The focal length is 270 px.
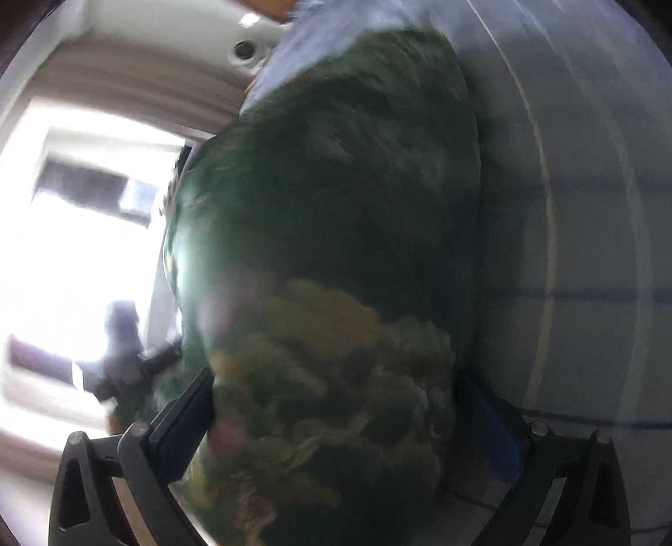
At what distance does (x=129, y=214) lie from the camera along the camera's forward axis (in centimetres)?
199.6

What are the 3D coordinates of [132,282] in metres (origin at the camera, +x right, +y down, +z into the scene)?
(-1.872, 0.047, 1.956)

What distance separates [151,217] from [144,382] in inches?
103.58

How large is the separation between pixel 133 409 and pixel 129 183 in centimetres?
271.3

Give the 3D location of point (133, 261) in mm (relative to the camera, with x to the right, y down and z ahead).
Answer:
(-1888, -143, 1996)

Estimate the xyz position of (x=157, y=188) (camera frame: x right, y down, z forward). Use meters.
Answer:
(-1.744, -0.859, 2.131)

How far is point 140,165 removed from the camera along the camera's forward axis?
185.2cm

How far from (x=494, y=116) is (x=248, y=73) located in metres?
2.267

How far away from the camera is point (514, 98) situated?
0.340 ft

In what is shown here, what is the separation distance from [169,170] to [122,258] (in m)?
0.919

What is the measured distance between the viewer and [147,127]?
137.3cm

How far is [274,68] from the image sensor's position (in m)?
0.595

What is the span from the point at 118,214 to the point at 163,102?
1215mm

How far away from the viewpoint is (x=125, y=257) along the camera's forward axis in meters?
1.949

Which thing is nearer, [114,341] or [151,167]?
[114,341]

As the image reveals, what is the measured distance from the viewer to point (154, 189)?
2105 millimetres

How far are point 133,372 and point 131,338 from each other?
0.123 feet

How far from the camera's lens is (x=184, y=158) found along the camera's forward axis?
173.3cm

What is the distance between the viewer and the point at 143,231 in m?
2.092
